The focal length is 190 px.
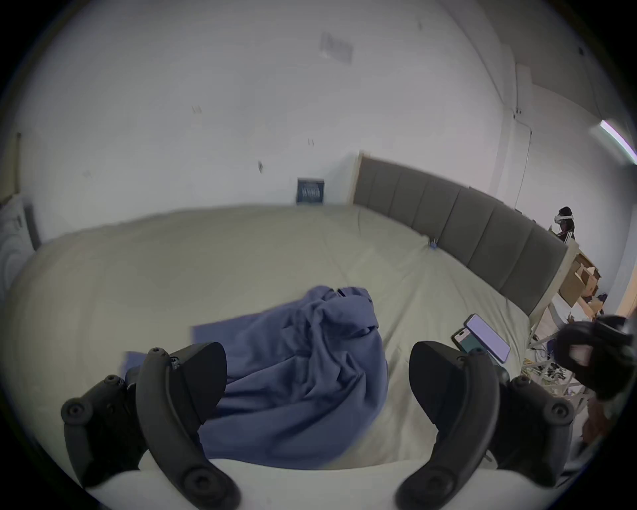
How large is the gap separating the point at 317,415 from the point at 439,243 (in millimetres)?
747

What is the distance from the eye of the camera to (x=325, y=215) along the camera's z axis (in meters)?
0.83

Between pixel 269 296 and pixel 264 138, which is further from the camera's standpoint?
pixel 264 138

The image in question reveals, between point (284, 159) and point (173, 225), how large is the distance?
64.0 centimetres

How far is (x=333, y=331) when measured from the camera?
253 mm

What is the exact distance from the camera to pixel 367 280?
46.8cm

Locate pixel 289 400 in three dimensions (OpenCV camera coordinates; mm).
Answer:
(-39, 193, 202)

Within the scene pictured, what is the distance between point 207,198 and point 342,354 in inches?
36.22

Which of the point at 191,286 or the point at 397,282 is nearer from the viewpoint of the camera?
the point at 191,286

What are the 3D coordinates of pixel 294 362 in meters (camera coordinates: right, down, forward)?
(-0.035, 0.151, 0.239)

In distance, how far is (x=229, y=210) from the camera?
73.9 centimetres

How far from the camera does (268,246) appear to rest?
532 millimetres

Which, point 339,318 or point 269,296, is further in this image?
point 269,296

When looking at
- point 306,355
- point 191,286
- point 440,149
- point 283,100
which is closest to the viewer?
point 306,355

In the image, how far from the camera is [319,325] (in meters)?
0.26

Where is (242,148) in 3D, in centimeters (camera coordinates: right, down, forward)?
(-37.2, -52.3, 77.4)

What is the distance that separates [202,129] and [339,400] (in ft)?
3.41

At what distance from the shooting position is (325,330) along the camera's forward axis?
10.01 inches

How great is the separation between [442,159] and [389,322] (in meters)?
1.96

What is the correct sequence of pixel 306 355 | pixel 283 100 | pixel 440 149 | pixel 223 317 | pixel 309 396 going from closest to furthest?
pixel 309 396 < pixel 306 355 < pixel 223 317 < pixel 283 100 < pixel 440 149

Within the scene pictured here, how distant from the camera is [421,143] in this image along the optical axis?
4.193ft

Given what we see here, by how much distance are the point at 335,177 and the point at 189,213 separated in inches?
33.51

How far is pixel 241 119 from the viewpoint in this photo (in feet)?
2.26
